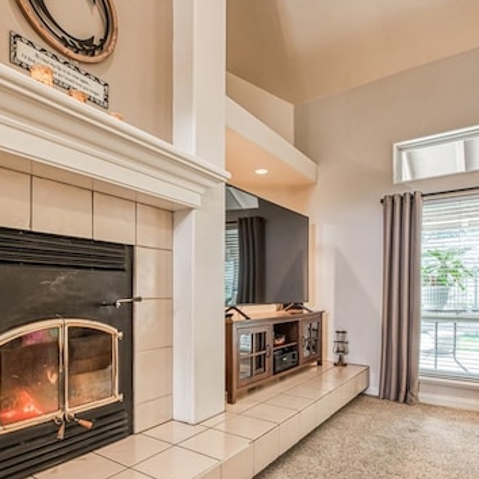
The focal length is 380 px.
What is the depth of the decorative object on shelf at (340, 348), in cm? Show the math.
Endpoints: (341, 329), (341, 366)
True size ≈ 36.4 cm
Size in pixels = 366 − 329 = 37 px
Depth = focal length × true size / size in pixels = 380 × 36.4 / 37 = 373.8 cm
